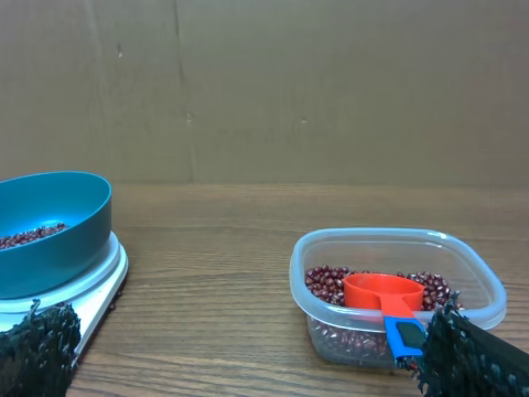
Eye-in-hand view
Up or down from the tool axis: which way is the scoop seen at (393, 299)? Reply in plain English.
For pointing at the scoop seen at (393, 299), the required vertical shift in the gripper's own frame is down.
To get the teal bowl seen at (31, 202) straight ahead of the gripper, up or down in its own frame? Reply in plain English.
For pointing at the teal bowl seen at (31, 202), the required vertical shift in the end effector's frame is down.
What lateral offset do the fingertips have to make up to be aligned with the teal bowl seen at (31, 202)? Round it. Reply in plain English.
Relative to the jaws, the side-to-side position of the teal bowl is 10 in to the left.
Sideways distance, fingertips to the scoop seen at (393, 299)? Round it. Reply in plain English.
The side-to-side move that centers the gripper on the scoop seen at (393, 299) is 4 in to the right.
